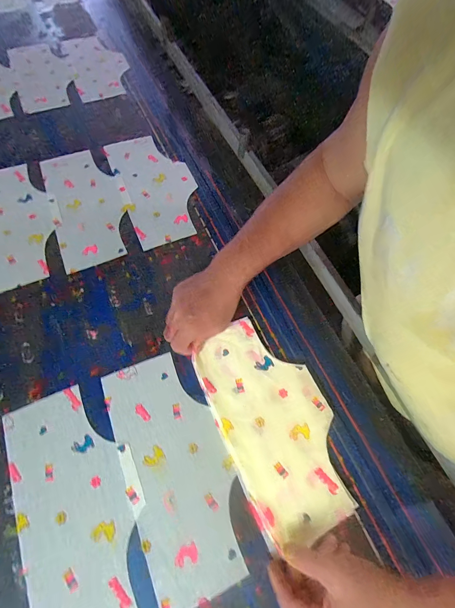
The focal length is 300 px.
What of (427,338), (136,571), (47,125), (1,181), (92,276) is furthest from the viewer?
(47,125)

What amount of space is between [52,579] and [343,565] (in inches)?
13.60

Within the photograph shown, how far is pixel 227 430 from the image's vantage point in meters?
0.435

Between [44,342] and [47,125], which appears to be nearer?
[44,342]

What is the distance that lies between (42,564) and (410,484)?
1.638ft

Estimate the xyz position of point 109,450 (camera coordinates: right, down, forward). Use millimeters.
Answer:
(-168, 206, 431)

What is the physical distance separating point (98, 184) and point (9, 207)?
7.05 inches

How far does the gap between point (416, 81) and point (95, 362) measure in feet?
1.656

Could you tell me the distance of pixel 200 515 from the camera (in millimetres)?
403

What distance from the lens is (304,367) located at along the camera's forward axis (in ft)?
1.565

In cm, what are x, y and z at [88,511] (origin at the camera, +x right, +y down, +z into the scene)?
(-18.2, 27.1, 39.9)

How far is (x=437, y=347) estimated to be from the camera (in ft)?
0.955

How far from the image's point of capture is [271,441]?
16.95 inches

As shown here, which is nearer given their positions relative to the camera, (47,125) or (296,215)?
(296,215)

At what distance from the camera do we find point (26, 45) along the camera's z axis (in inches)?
35.01

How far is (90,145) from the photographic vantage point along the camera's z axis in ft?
2.843

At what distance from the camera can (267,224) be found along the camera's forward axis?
42.7 cm

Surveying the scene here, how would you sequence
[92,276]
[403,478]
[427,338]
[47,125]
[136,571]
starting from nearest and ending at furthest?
[427,338], [136,571], [403,478], [92,276], [47,125]

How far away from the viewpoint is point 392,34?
22.5 cm

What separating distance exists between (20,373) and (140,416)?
206 millimetres

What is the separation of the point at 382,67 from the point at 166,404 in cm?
45.6

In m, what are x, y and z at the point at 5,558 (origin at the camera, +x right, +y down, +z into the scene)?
(-0.273, 0.313, 0.375)
